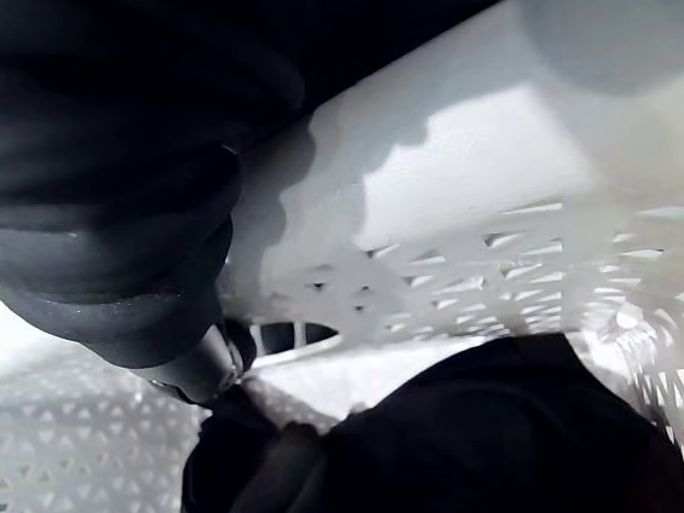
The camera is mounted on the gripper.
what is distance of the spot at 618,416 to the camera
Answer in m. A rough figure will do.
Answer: 0.18
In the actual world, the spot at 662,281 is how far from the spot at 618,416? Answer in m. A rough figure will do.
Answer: 0.09
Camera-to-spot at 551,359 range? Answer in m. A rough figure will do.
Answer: 0.20
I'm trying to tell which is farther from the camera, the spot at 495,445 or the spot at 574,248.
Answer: spot at 495,445
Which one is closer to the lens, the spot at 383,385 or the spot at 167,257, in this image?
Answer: spot at 167,257
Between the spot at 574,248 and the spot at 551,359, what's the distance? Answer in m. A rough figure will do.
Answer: 0.13
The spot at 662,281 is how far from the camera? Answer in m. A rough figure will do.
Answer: 0.13
